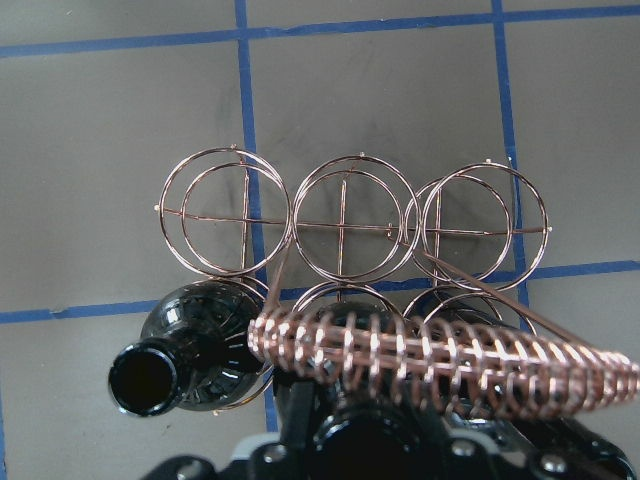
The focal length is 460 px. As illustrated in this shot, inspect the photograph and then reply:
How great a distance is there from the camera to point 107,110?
1.358 feet

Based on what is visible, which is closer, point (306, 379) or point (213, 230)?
point (306, 379)

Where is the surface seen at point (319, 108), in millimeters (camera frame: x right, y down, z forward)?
(-6, -117, 420)

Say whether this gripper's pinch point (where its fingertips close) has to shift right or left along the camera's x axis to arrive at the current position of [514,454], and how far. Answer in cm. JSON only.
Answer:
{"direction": "right", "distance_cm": 3.4}

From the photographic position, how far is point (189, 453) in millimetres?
414

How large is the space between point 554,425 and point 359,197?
0.862 feet

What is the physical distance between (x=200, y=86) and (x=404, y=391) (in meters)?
0.373

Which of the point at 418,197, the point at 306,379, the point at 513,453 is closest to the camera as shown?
the point at 513,453

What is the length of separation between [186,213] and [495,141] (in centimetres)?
28.9

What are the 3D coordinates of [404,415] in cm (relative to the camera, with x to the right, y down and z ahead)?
(2.2, 5.0, 13.0)

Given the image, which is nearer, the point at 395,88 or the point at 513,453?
the point at 513,453

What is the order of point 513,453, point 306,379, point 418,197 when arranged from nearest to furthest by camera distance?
1. point 513,453
2. point 306,379
3. point 418,197

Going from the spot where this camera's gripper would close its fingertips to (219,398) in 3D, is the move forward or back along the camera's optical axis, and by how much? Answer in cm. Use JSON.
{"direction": "forward", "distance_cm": 9.3}

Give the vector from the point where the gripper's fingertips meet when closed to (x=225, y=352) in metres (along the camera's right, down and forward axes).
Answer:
(-0.061, -0.002, 0.072)

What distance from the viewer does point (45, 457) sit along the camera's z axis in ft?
1.345

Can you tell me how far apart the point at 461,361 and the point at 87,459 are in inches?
16.71

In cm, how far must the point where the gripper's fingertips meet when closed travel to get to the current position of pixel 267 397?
27.8

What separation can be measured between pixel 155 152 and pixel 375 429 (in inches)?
14.15

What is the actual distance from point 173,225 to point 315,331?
0.335 metres

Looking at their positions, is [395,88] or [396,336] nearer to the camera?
[396,336]

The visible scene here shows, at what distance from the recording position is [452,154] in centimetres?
42.3

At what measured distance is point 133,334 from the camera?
41.3 cm

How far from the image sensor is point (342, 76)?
0.421 m

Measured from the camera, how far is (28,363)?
1.346 ft

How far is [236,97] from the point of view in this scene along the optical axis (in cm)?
41.7

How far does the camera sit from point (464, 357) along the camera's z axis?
0.110 meters

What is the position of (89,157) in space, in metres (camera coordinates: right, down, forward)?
(-0.212, -0.071, 0.413)
